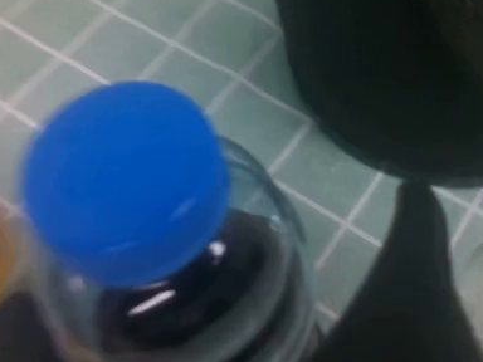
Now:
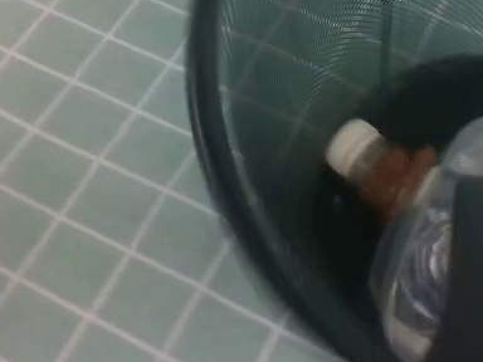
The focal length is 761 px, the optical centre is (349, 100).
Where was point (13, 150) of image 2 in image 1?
out of view
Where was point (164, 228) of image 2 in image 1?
[193, 15]
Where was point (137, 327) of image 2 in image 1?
hidden
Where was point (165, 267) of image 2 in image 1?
[191, 49]
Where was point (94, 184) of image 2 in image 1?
out of view
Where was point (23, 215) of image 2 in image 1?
out of view
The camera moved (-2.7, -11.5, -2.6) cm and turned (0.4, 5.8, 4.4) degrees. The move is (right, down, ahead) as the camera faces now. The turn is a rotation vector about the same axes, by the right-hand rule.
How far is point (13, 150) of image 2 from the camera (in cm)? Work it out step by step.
In image 1: out of view, so can't triangulate
Depth ~ 48.8 cm
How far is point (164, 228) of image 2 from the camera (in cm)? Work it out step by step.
In image 1: (193, 15)
Lens distortion: small
Without the rotation = (193, 15) rotated by (-0.4, -5.8, -4.4) degrees = (105, 34)
Shift in y = 34 - 228 = -194 px
Pixels from centre = 34 - 100 = -66 px
Depth = (focal length * move down - pixels from centre * move ahead) / shift = (761 * (-11.5) - (-66) * (-2.6)) / (-194) = (-8751.5 - 171.6) / (-194) = -8923.1 / (-194) = 46.0 cm
